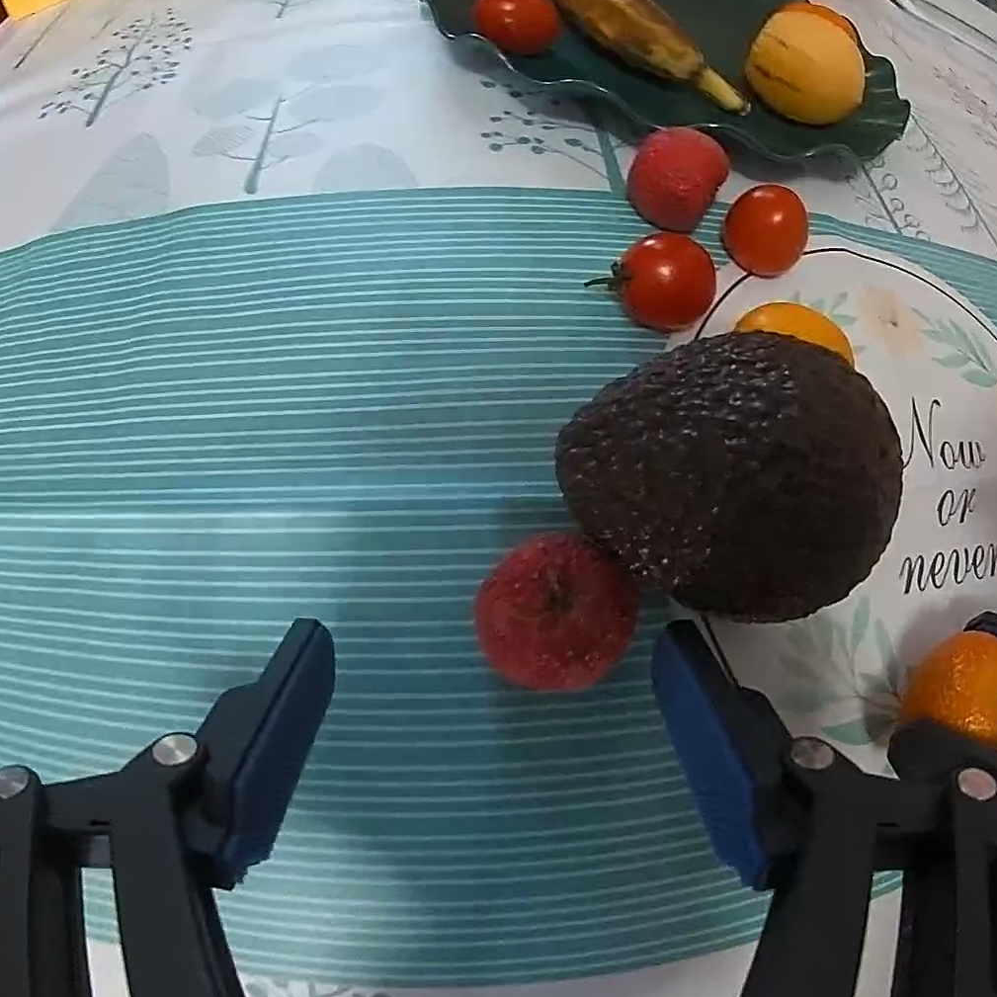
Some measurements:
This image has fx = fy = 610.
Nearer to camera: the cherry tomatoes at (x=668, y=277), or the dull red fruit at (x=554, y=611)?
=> dull red fruit
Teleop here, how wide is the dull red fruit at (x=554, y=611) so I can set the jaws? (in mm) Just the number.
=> 31
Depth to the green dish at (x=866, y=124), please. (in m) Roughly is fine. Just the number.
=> 0.20
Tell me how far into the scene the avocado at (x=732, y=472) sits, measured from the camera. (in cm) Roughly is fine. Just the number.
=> 10
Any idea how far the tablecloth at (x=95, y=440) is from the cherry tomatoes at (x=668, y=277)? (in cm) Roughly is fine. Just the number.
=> 17
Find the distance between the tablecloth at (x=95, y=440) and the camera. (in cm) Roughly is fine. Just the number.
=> 15
